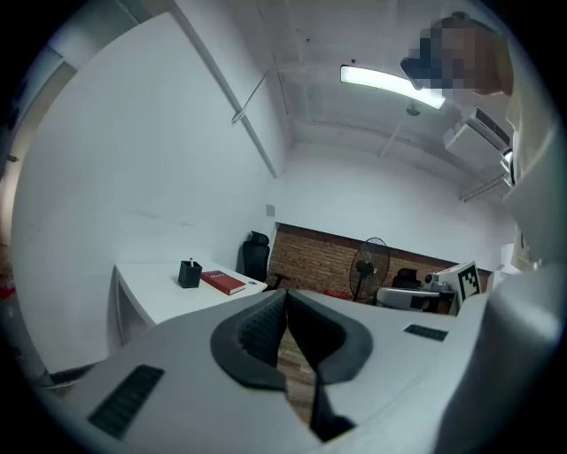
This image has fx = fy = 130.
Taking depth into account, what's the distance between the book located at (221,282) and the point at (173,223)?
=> 49 centimetres
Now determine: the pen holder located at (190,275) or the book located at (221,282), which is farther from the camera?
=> the book
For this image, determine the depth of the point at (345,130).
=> 186 centimetres
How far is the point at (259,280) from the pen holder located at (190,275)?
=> 122 centimetres
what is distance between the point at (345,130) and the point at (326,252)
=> 207 centimetres
